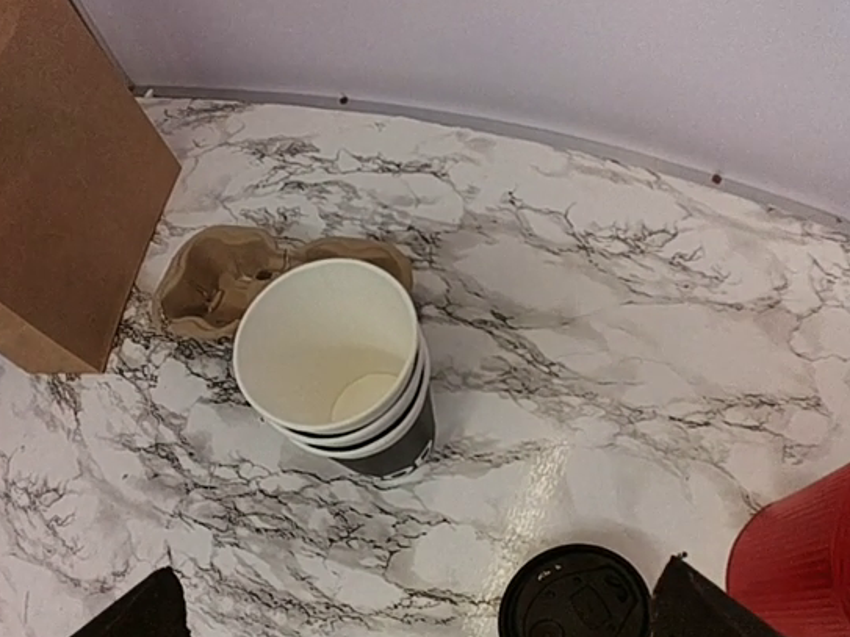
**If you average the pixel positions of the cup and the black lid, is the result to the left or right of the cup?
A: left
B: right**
B

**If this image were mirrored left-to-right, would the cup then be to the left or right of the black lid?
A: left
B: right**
B

